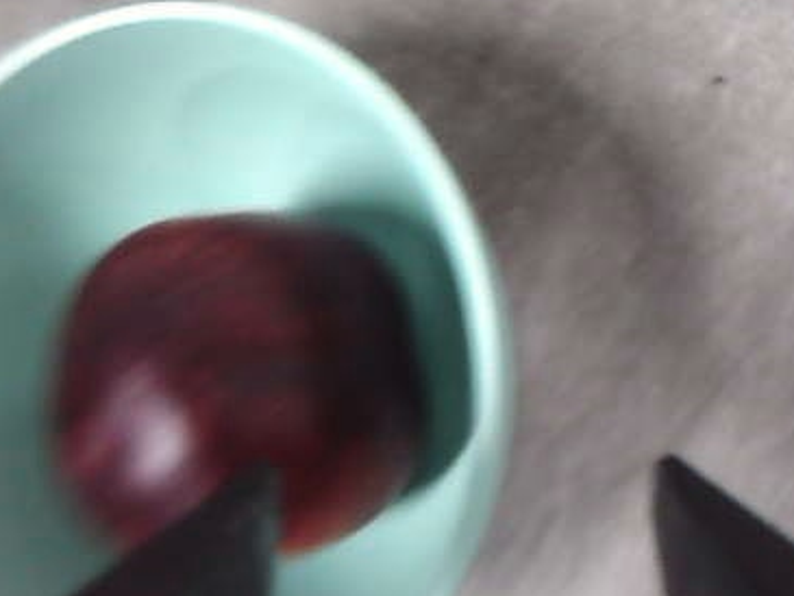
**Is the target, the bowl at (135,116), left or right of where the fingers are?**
For the bowl at (135,116), it's left.

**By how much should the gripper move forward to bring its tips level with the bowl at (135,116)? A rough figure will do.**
It's 7cm.

